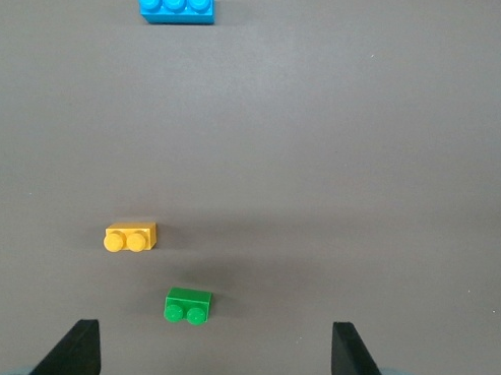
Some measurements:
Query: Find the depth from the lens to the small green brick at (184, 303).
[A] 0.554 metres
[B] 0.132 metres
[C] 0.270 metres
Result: [A]
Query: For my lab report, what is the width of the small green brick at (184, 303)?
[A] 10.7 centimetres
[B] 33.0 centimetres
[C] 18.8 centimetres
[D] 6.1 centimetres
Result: [D]
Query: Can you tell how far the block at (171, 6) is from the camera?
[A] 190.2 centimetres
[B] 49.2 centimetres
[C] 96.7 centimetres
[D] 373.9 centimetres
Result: [B]
